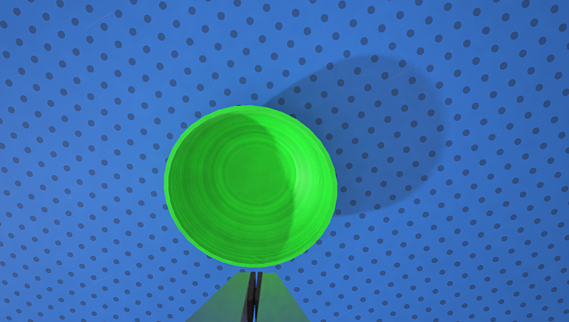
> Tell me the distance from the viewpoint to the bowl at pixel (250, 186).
24.8cm
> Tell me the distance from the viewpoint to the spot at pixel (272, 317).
10.6cm
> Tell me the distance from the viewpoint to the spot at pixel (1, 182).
25.6cm
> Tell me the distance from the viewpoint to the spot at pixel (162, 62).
22.6cm
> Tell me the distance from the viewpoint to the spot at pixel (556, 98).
22.8cm
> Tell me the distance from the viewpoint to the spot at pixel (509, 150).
24.0cm
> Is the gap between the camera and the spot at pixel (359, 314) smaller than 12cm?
no
